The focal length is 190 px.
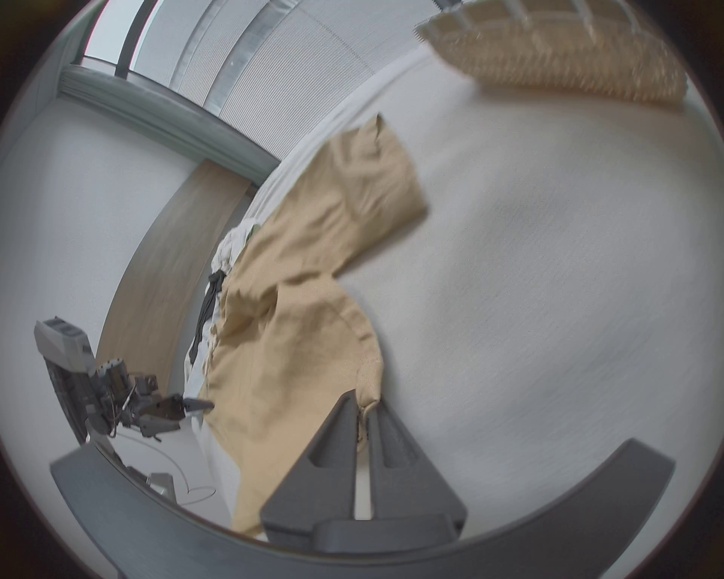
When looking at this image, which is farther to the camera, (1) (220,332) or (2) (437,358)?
(1) (220,332)

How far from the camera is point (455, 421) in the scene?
59 mm

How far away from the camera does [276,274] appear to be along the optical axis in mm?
145

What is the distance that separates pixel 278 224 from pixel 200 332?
0.487 metres

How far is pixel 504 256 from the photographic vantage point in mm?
65

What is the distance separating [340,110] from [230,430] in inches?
35.50

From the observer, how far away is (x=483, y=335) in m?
0.063

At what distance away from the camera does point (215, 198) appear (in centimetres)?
97.9

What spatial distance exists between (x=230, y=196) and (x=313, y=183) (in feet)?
4.209

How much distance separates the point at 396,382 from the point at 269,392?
3.66 inches

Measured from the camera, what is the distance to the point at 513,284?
60 mm

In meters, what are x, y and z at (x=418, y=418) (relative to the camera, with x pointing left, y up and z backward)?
(-0.023, -0.052, -0.069)

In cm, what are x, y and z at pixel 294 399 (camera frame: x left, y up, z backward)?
(4.2, -6.9, -11.1)

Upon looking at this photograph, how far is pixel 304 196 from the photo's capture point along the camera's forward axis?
20.1 centimetres

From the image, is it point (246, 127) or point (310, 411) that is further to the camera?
point (246, 127)

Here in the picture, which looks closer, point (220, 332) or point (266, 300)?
point (266, 300)

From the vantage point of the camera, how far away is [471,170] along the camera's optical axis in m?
0.087

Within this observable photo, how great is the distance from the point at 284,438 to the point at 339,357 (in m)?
0.078

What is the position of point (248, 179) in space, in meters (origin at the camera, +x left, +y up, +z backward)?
(0.803, 0.791, -1.161)

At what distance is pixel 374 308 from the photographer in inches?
4.20

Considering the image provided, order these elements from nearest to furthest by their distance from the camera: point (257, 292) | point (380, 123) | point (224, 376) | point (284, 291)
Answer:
point (284, 291) < point (257, 292) < point (380, 123) < point (224, 376)

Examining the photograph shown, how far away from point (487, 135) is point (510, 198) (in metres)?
0.057

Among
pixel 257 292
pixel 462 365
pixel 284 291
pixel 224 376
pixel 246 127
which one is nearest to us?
pixel 462 365
